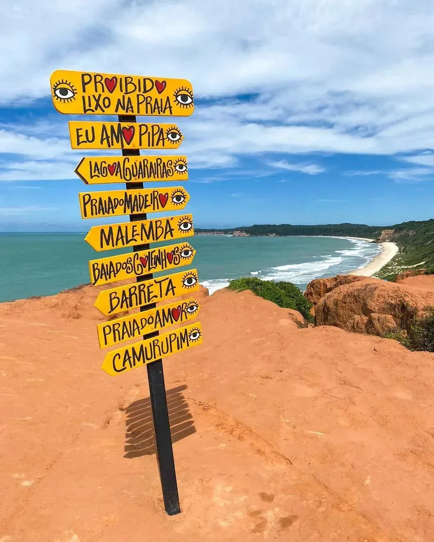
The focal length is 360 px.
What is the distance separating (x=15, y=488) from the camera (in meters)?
4.15

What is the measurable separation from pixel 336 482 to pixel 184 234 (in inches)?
134

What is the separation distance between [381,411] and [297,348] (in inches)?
106

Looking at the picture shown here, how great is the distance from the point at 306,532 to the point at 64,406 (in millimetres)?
4579

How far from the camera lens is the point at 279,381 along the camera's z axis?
6.73m

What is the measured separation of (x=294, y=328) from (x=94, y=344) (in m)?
5.76

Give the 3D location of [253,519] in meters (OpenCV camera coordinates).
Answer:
(0.39, 2.62, 3.77)

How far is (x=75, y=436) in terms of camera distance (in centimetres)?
552

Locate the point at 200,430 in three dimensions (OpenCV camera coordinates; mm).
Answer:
(-264, 2529, 5664)

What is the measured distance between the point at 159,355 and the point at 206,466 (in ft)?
6.20

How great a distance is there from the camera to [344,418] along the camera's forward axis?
210 inches

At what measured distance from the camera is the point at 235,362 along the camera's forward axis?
816cm

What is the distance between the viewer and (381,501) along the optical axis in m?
3.88

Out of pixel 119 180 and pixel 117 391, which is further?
pixel 117 391

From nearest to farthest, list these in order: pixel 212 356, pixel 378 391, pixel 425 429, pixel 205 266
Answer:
1. pixel 425 429
2. pixel 378 391
3. pixel 212 356
4. pixel 205 266

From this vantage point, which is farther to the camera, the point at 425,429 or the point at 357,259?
the point at 357,259

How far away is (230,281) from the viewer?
17.2 metres

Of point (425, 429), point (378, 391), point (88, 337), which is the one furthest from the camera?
point (88, 337)

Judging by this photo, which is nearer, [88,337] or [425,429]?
[425,429]

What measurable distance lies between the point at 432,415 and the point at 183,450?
3642 millimetres

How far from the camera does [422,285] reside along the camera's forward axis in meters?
15.2

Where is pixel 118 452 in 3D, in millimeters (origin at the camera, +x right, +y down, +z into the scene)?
(-1431, 2649, 5211)

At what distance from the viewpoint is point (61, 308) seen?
13.4 metres
